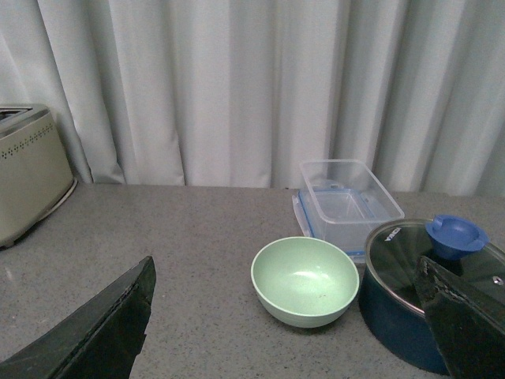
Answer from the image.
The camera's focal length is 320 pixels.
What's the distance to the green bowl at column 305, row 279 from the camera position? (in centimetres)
about 44 centimeters

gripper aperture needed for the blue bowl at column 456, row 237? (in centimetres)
about 5 centimeters

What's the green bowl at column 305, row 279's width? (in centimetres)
about 13 centimeters

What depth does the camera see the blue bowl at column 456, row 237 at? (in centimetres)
about 33 centimeters

